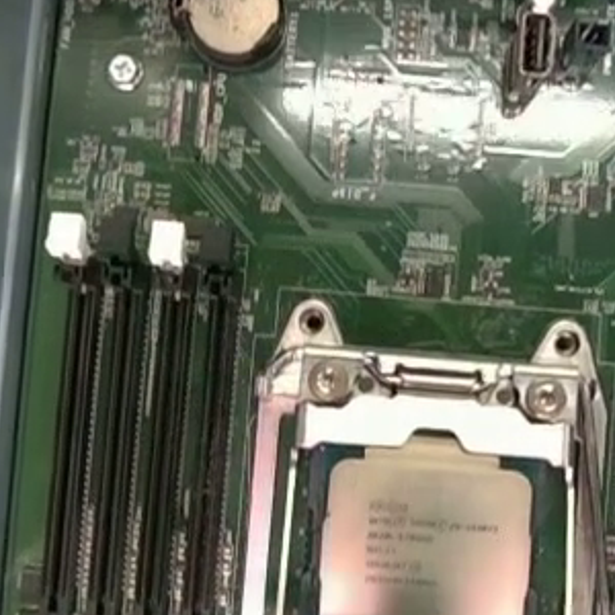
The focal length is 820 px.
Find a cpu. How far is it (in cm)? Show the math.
Position in the image: (423, 548)
Opposite edges: (321, 539), (530, 547)
Size in pixels = sqrt((530 - 321)^2 + (547 - 539)^2) = 209 px
Actual size: about 4.4 cm
Depth = focal length * actual size / size in pixels = 820 * 4.4 / 209 = 17.3 cm
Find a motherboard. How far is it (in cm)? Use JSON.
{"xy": [386, 158], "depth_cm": 18.2}
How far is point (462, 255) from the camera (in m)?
0.181
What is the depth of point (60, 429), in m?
0.177
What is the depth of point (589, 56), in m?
0.179
